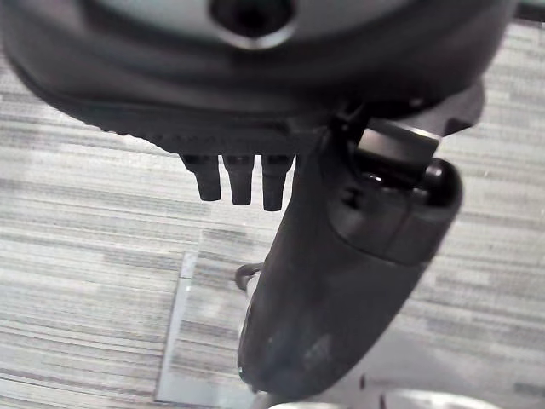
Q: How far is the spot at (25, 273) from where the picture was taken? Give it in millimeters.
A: Roughly 554 mm from the viewpoint.
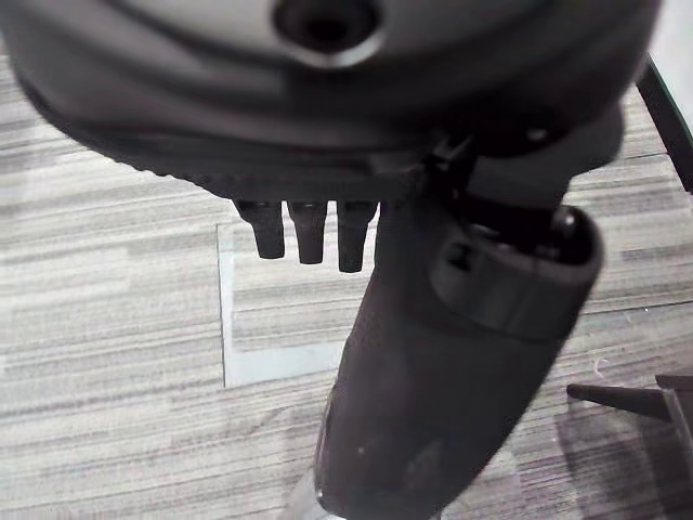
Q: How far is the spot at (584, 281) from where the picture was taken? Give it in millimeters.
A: Roughly 62 mm from the viewpoint.
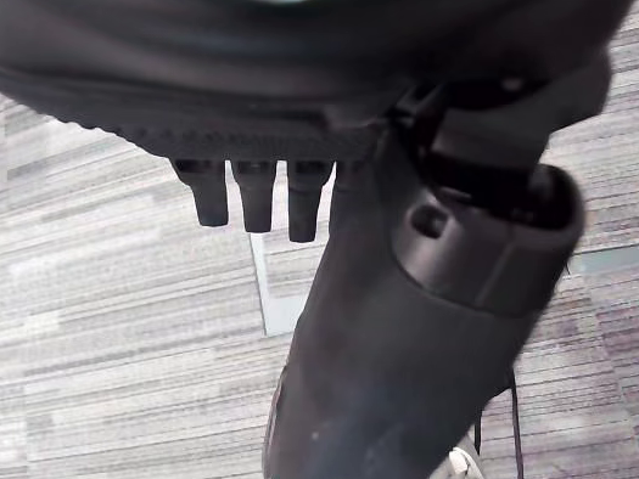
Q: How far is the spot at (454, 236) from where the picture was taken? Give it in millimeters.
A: Roughly 68 mm from the viewpoint.
